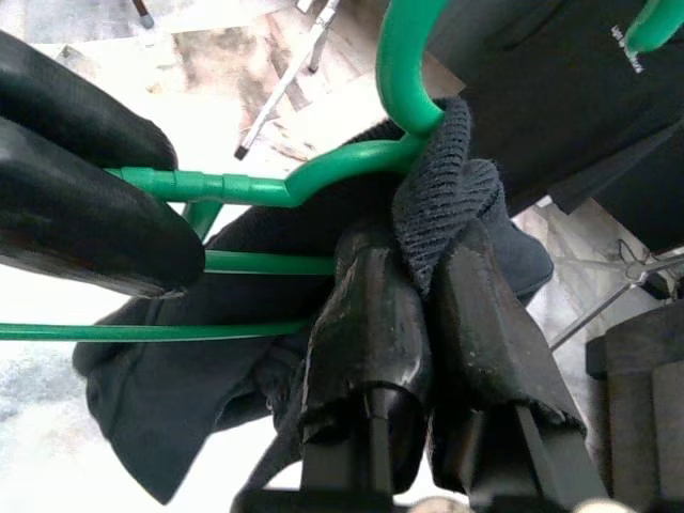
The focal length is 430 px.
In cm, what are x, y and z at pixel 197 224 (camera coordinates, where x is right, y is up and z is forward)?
(-3.3, 0.6, 10.0)

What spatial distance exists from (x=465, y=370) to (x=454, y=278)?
13mm

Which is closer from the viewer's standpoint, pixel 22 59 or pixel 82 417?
pixel 22 59

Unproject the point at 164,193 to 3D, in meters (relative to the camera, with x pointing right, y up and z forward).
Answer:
(-0.035, 0.012, 0.085)

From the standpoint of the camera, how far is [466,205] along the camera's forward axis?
70 millimetres

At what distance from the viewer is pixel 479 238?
0.069m

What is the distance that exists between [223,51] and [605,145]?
949 mm

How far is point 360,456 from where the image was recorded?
65 mm

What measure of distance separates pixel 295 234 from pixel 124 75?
1.079m

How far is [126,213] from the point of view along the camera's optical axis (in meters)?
0.073

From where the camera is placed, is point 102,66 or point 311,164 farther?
point 102,66

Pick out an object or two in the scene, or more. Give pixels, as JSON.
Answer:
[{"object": "green hanger", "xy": [258, 191]}]

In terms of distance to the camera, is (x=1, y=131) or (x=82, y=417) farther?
(x=82, y=417)

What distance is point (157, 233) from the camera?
7.9cm

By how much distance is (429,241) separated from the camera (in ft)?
0.216

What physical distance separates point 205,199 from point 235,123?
3.521ft

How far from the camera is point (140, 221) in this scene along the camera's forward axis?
7.6cm

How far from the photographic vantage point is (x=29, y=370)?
0.715 m
